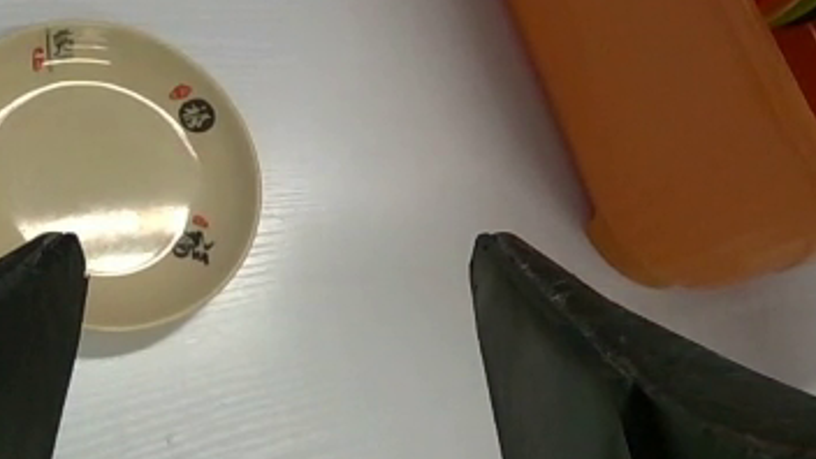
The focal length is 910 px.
how far ahead of the gripper tips is the patterned plate at pixel (79, 126) along its axis
Tell me briefly.
Something like 18.7 cm.

left or right for the patterned plate at pixel (79, 126)
Tell me briefly.
That's left.

